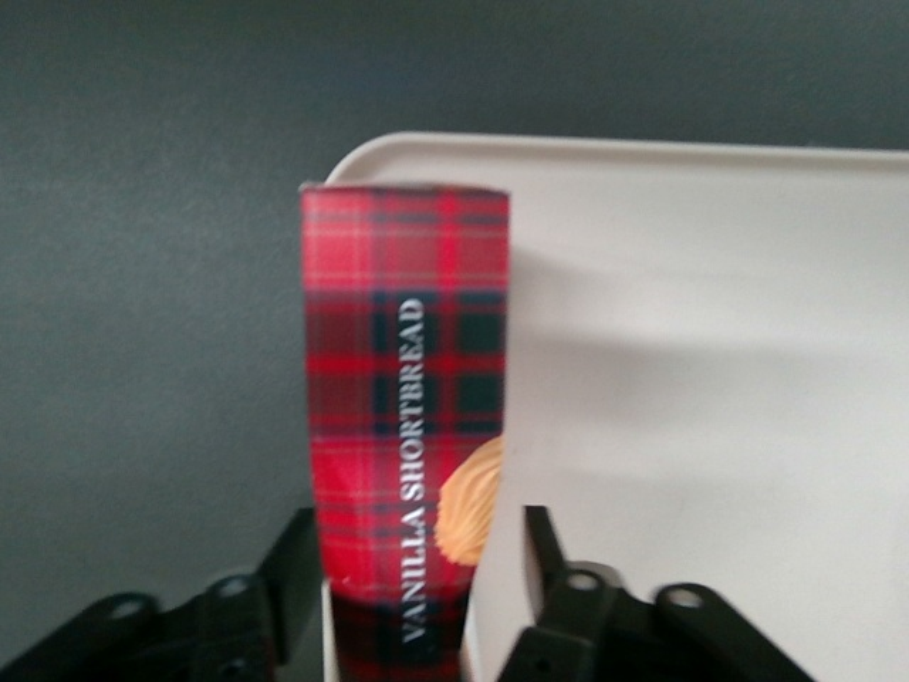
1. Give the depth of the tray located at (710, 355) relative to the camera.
225 millimeters.
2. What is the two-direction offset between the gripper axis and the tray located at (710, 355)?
Right 116 millimeters / up 38 millimeters.
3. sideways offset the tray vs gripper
Right 116 millimeters.
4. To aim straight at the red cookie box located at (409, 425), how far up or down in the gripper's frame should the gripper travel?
Up 45 millimeters.
